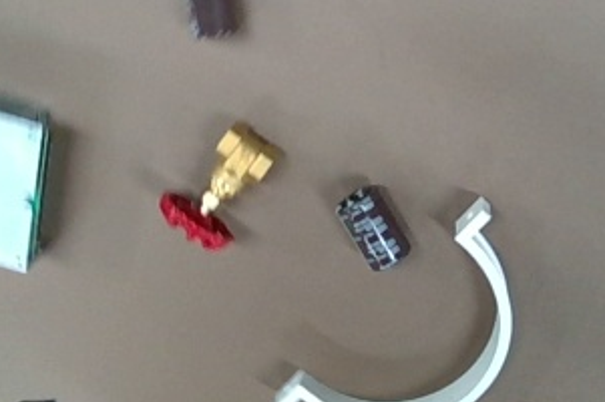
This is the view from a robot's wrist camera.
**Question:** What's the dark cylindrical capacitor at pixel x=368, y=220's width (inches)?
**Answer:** 1.2in

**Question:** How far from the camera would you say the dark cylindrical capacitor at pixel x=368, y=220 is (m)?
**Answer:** 0.477m

